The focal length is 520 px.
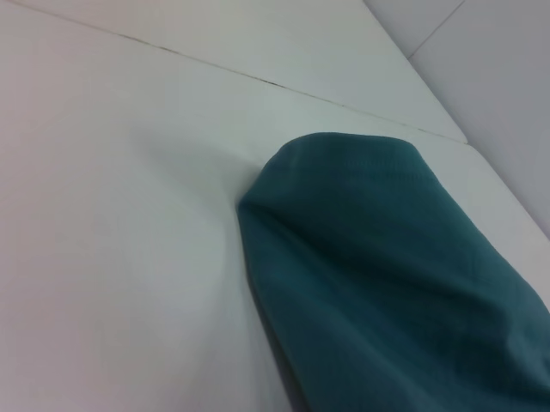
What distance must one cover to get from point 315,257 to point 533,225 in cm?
55.8

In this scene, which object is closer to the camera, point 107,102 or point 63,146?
point 63,146

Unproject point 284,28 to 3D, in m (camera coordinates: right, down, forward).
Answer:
(0.017, -0.198, 0.573)

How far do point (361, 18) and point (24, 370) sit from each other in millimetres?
810

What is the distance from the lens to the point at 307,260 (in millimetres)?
290

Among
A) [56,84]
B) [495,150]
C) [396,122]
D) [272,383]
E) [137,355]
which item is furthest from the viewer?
[495,150]

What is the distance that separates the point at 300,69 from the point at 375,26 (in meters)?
0.42

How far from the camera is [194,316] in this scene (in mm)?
234

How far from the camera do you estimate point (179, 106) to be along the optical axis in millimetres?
336

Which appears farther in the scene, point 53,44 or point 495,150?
point 495,150

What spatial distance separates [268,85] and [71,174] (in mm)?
245

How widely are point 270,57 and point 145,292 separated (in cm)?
32.6

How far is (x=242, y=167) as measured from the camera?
339 millimetres

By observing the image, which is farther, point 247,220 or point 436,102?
point 436,102

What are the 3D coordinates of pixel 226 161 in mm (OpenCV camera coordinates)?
(-27, -30, 331)

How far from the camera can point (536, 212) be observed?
765mm

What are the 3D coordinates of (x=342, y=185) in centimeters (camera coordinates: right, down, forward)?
(3.9, -1.3, 27.7)

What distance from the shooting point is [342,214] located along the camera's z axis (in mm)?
281

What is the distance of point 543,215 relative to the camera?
75.9 cm

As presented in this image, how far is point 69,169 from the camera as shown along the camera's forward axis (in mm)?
241

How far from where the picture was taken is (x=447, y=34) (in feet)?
2.83

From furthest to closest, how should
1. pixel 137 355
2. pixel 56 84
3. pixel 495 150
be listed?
pixel 495 150
pixel 56 84
pixel 137 355

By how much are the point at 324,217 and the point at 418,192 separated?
0.05 metres
